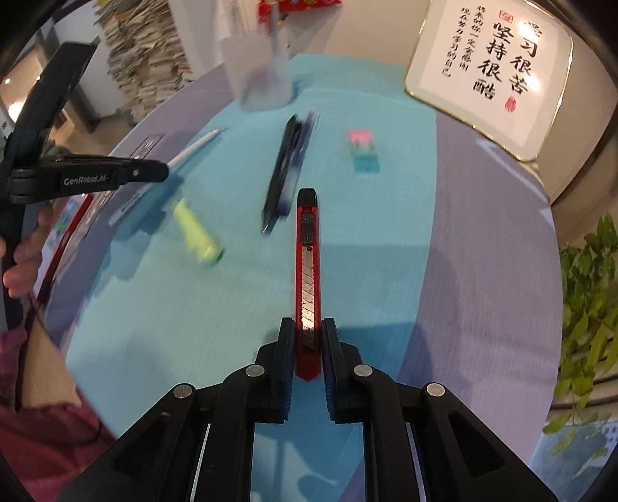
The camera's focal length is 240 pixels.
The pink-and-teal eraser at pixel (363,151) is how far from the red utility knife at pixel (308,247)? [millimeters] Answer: ~95 mm.
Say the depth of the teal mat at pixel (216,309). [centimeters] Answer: ~13.5 cm.
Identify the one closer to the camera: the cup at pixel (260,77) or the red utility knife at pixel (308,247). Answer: The red utility knife.
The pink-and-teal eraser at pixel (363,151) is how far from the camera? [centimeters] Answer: ~16.9 cm.
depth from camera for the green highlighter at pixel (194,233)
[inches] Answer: ~5.9 in.
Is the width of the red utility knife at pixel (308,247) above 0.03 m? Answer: Nope.
